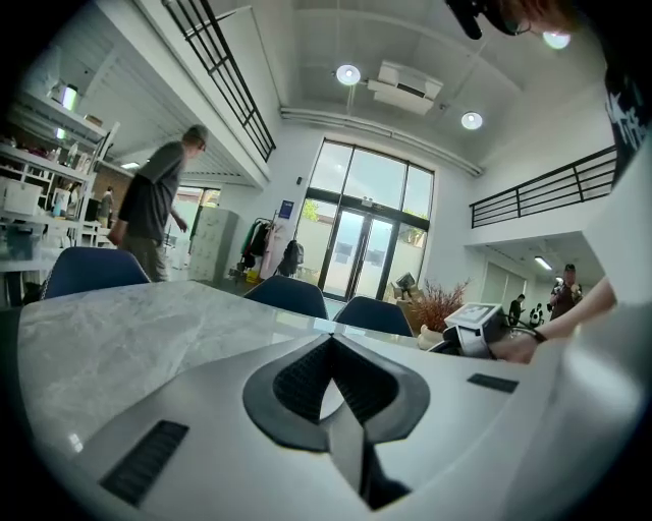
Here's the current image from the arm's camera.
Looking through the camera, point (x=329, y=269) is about 12.6 ft away.
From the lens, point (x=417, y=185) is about 12.7 ft away.
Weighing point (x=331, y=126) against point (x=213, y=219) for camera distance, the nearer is point (x=213, y=219).
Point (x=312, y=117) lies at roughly 10.7 ft from the camera.
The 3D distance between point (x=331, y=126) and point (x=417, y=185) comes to 9.9 ft.
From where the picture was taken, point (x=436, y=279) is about 11.7 ft away.
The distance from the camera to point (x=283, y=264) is 10.0 ft.
